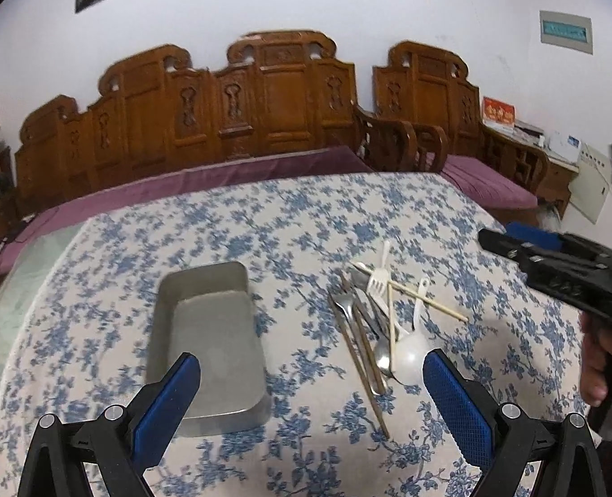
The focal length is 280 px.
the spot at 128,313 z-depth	0.35 m
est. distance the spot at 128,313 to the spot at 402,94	1.50 m
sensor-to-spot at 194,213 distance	0.59 m
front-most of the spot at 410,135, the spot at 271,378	The spot at 271,378
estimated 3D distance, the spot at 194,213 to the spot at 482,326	0.60 m
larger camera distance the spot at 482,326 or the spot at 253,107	The spot at 253,107
